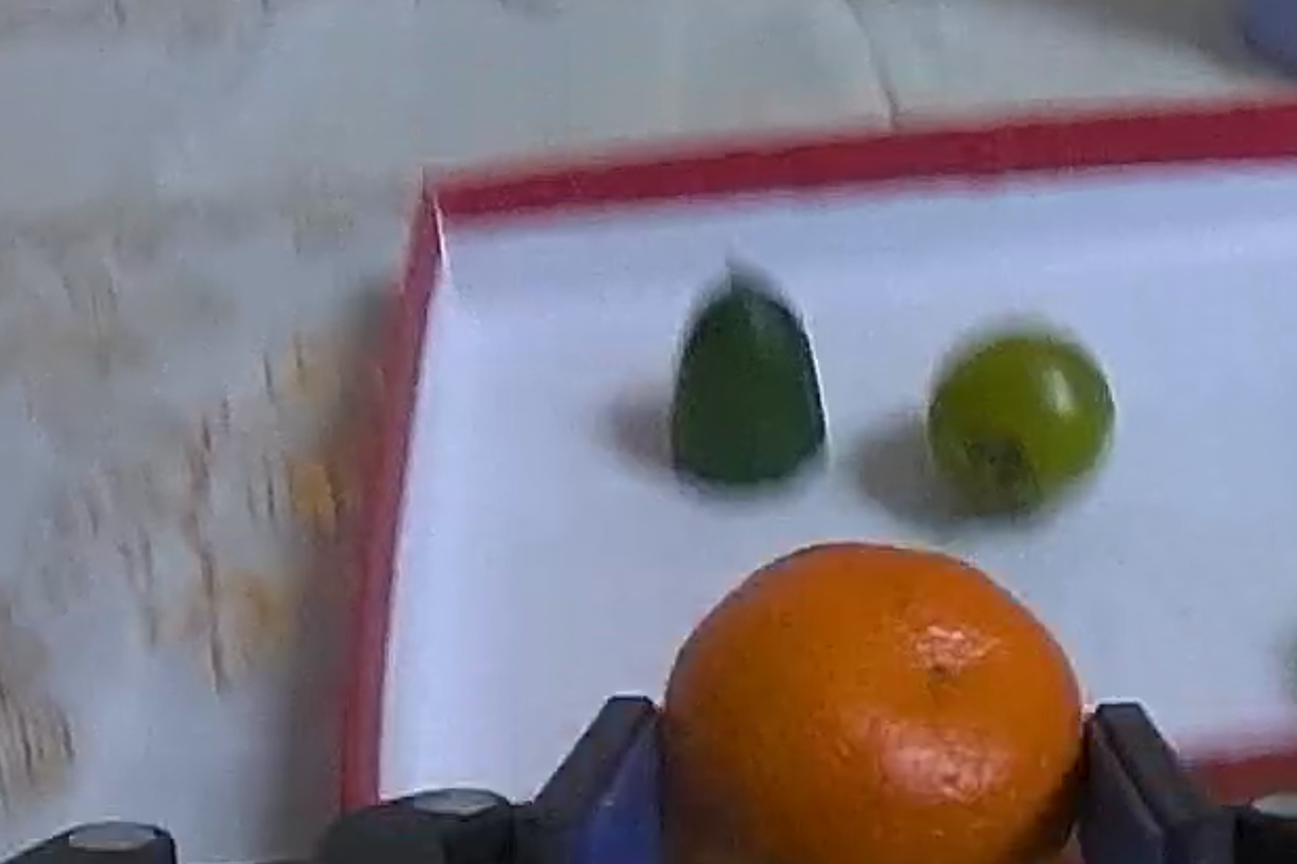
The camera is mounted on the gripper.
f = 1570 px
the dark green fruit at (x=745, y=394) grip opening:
1 inch.
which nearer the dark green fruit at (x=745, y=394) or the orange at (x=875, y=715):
The orange.
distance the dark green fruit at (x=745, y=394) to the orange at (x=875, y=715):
6 inches.
